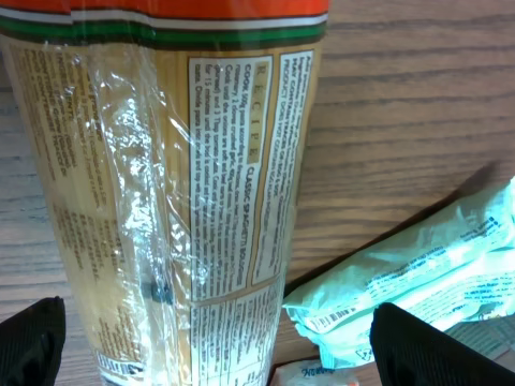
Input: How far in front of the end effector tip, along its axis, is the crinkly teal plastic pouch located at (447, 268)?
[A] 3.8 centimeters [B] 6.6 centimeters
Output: B
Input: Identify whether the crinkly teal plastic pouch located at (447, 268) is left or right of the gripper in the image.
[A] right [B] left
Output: A
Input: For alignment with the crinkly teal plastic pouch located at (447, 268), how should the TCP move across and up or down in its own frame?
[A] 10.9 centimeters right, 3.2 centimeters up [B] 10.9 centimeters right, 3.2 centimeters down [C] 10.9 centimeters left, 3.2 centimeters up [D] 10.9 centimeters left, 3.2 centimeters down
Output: B
